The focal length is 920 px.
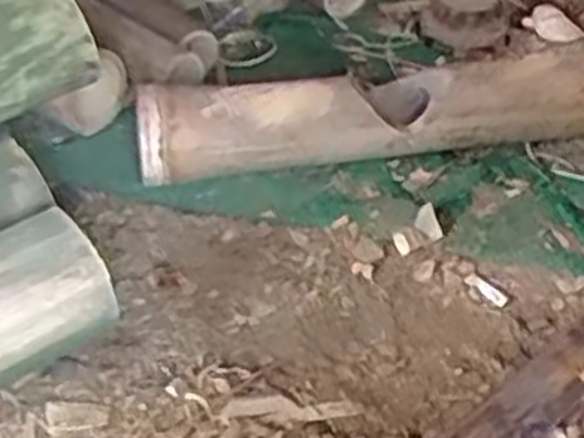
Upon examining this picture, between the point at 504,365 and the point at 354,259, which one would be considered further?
the point at 354,259

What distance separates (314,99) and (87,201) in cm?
17.7

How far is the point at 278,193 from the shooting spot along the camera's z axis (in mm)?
664

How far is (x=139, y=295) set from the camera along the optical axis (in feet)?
1.965

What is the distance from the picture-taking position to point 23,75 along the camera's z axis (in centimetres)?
54.1

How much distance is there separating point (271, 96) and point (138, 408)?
9.48 inches

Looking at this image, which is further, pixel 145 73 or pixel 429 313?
pixel 145 73

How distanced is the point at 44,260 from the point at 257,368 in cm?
13.9

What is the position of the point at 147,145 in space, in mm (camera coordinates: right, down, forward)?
(-97, -49, 624)

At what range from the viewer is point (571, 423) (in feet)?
1.732

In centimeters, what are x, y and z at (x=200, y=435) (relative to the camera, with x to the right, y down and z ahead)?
(-4.9, 11.8, 51.2)

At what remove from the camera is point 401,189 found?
2.201ft

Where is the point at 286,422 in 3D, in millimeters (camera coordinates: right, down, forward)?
(-3, 113, 520)

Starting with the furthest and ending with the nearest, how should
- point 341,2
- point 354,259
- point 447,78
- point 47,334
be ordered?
point 341,2
point 447,78
point 354,259
point 47,334

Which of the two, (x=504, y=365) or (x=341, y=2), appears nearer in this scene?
(x=504, y=365)

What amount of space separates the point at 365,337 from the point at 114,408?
0.158 meters

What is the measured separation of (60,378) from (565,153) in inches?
16.52

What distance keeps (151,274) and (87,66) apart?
141mm

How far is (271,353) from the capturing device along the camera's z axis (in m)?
0.566

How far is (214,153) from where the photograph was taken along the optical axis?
638mm

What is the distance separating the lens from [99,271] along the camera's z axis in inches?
20.43

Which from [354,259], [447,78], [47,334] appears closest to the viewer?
[47,334]

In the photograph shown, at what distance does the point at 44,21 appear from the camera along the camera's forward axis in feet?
1.769
